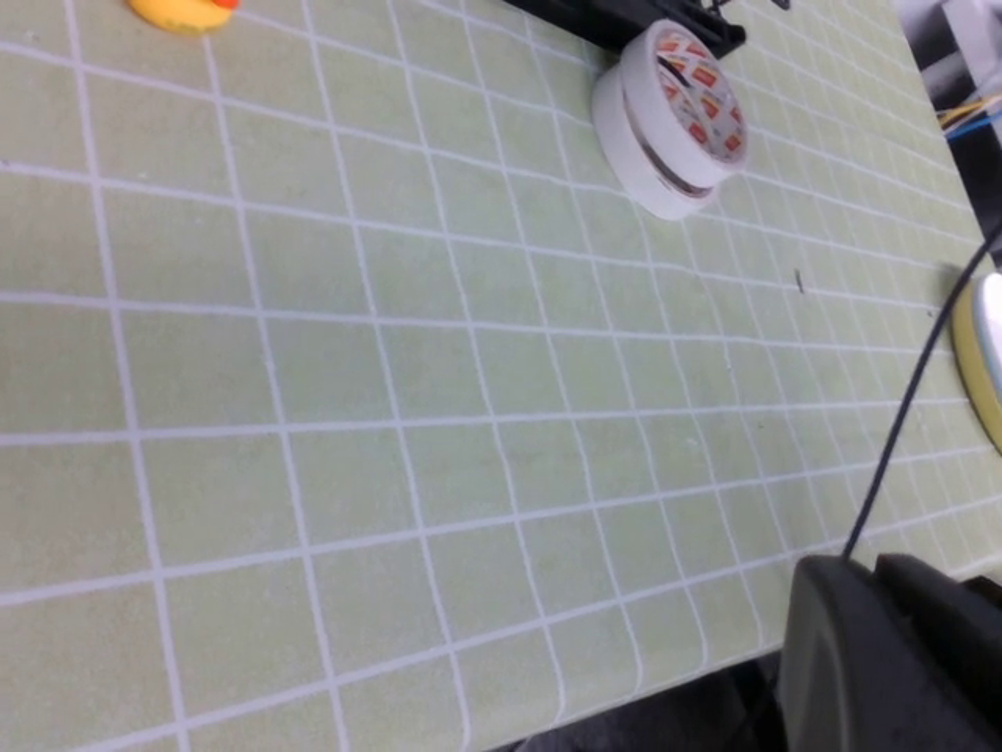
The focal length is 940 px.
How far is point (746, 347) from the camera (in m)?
0.535
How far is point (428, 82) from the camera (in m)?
0.419
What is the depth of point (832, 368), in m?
0.603
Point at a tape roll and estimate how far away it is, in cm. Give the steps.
Position in the image: (645, 176)
Opposite edges: (593, 95), (689, 212)
Size in pixels = sqrt((689 - 593)**2 + (212 - 95)**2) = 151 px
Physical size ~ 8.2 cm
Depth = focal length * physical size / size in pixels = 940 * 8.2 / 151 = 51.0 cm
